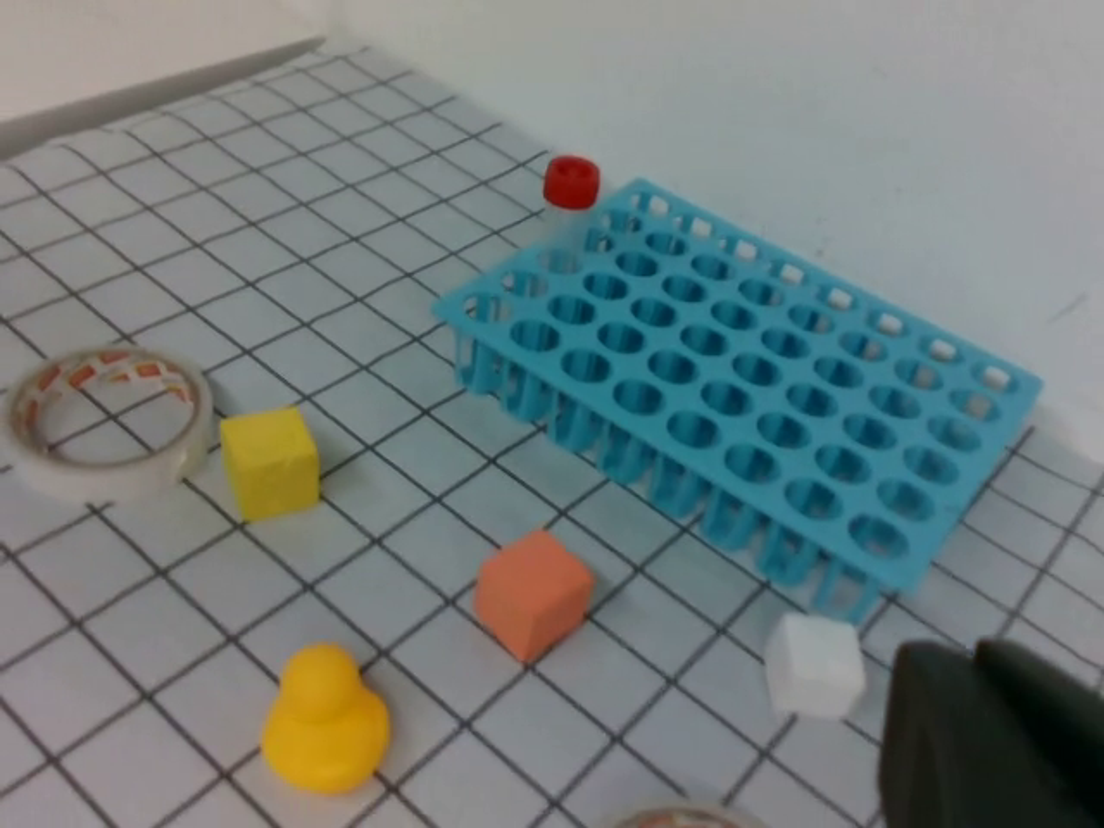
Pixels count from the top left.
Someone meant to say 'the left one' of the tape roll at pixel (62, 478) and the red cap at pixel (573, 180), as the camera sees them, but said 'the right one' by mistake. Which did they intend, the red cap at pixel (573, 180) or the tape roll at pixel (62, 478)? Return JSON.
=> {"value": "the tape roll"}
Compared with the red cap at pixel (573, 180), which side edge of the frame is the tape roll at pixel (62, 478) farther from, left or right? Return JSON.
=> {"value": "right"}
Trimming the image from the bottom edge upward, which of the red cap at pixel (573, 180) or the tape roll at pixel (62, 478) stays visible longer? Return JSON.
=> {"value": "the red cap"}
